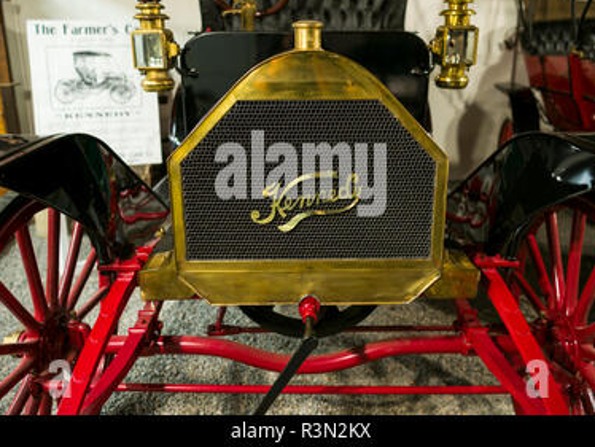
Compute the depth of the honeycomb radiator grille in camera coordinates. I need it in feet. 4.2
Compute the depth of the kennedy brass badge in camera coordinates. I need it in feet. 4.1
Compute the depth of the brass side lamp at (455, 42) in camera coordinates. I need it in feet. 4.9
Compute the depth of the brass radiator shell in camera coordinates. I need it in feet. 4.3
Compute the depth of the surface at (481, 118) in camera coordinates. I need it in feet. 13.1
